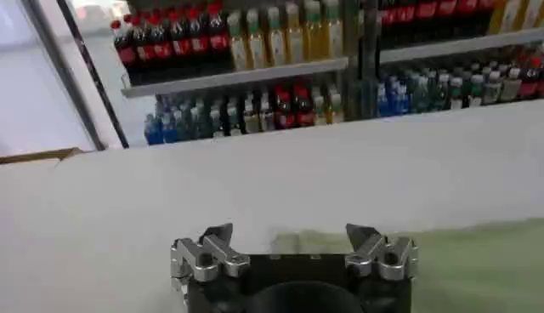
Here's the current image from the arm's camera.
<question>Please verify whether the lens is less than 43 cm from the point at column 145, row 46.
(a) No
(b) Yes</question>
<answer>a</answer>
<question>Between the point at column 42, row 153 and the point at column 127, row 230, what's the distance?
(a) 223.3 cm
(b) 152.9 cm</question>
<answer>a</answer>
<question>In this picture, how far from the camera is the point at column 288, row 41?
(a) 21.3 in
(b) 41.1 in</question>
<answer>b</answer>
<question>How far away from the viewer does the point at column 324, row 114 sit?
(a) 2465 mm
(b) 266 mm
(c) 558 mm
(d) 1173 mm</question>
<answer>d</answer>
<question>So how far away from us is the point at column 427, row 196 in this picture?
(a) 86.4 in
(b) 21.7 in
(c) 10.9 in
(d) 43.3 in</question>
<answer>c</answer>
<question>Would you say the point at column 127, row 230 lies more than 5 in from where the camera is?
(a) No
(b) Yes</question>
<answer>b</answer>
